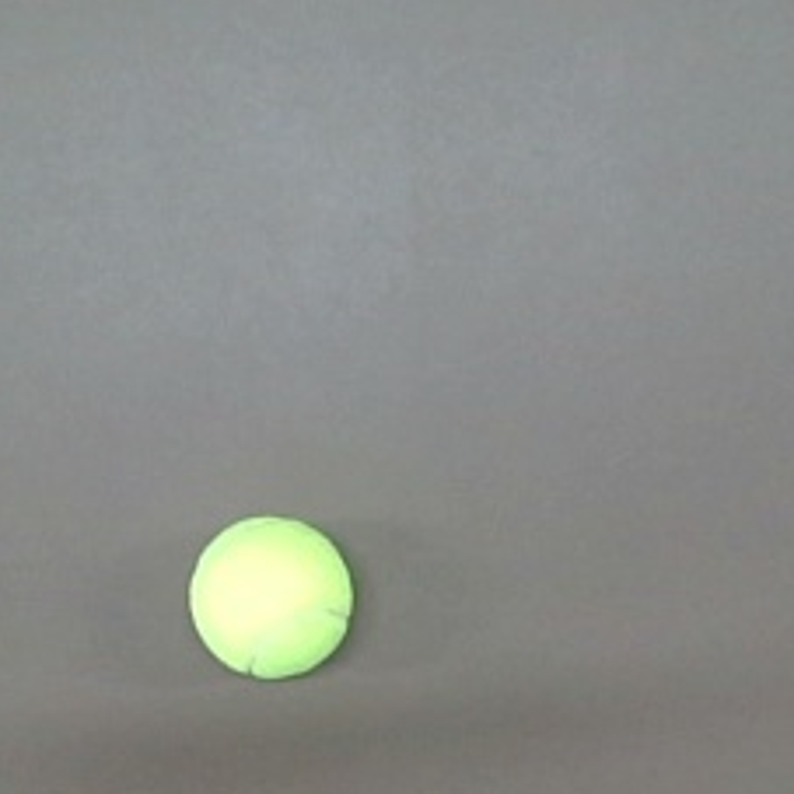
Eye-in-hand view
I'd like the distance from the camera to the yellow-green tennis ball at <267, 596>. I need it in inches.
21.3 inches or so.

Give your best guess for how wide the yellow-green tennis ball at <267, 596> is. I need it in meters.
Around 0.065 meters across.

